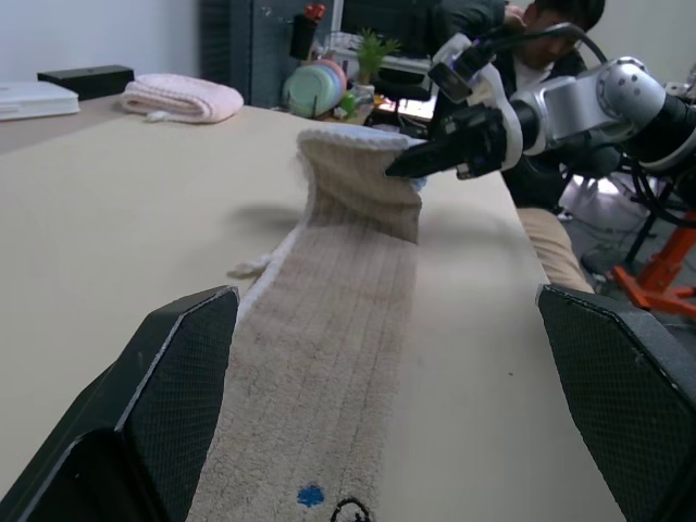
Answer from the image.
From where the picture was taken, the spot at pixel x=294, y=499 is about 17.9 centimetres away.
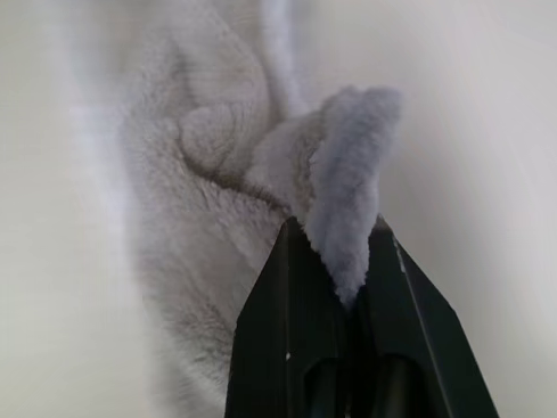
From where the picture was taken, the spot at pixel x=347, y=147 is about 6.9 centimetres away.
